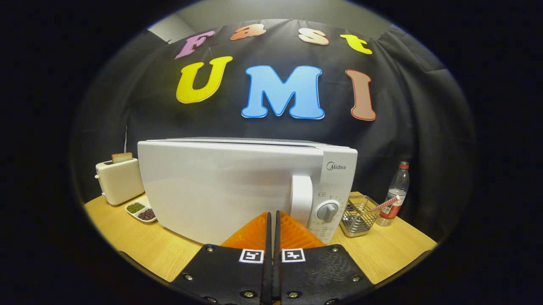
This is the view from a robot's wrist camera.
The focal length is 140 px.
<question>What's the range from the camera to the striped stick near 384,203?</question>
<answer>21.3 centimetres</answer>
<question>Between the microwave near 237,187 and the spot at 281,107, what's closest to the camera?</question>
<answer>the microwave near 237,187</answer>
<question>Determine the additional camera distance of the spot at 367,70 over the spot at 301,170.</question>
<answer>30.7 centimetres</answer>
